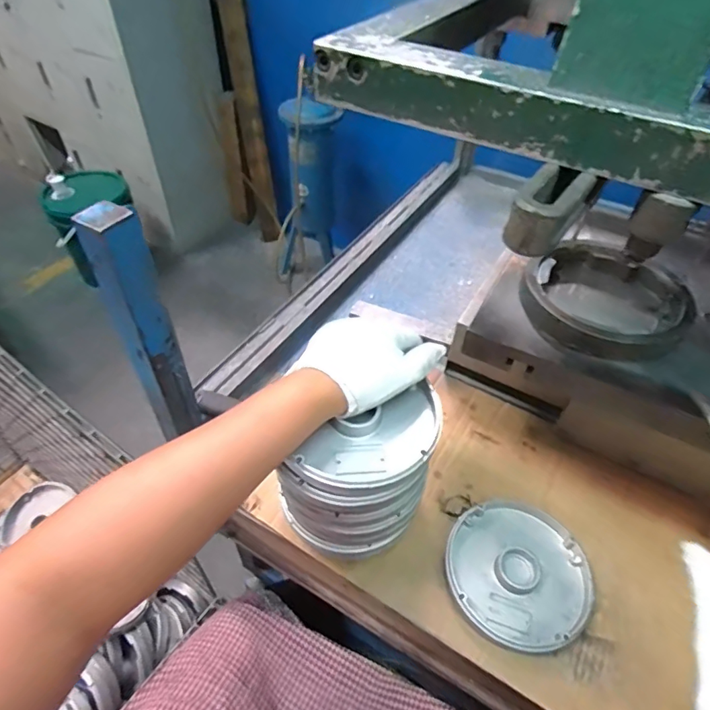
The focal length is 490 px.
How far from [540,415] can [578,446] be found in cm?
5.8

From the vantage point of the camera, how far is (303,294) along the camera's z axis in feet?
3.028

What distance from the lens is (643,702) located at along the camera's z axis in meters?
0.424

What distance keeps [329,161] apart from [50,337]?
3.807 feet

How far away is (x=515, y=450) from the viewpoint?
0.590m

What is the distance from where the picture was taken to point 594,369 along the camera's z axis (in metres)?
0.461

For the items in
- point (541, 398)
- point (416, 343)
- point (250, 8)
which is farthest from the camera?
point (250, 8)

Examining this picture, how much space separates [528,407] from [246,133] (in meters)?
1.783

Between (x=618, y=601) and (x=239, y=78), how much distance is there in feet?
6.669

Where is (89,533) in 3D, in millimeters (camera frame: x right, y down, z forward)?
(-154, 103, 284)

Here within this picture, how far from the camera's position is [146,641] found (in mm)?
808

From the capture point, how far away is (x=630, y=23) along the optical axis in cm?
24.1

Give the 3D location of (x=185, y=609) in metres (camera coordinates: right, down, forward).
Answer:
(-0.296, 0.446, 0.859)

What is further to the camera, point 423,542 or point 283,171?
point 283,171

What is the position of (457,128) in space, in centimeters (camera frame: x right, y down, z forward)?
(6.3, -13.8, 29.9)

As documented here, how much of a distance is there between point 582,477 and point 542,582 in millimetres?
138

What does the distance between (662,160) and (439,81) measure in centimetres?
13.0

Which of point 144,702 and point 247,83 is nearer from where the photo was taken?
point 144,702

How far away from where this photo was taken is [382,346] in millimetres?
417

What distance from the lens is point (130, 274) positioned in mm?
490

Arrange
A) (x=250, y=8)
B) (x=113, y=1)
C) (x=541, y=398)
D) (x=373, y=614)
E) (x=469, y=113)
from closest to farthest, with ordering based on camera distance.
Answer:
(x=469, y=113) < (x=541, y=398) < (x=373, y=614) < (x=113, y=1) < (x=250, y=8)

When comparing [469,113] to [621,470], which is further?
[621,470]

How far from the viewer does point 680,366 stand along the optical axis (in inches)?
17.96
